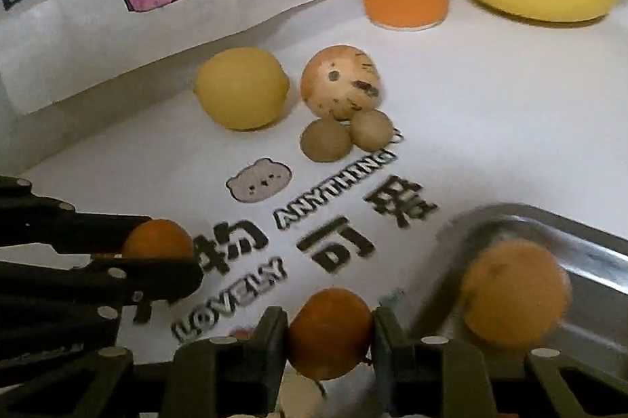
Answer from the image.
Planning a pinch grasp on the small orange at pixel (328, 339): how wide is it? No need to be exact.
About 21 mm
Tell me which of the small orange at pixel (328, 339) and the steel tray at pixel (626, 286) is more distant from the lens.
The steel tray
